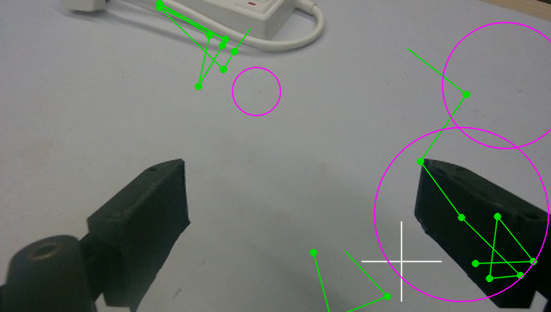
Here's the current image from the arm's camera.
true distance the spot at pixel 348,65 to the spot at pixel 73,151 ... 21.7 centimeters
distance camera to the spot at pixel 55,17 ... 26.3 centimeters
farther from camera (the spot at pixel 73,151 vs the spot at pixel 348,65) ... the spot at pixel 348,65
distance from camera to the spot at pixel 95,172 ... 17.9 centimeters
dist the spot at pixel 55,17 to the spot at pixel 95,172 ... 18.8 centimeters
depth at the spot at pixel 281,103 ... 21.5 centimeters
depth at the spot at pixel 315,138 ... 19.9 centimeters
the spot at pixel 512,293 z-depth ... 6.5 centimeters
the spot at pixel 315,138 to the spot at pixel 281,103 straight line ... 4.0 centimeters
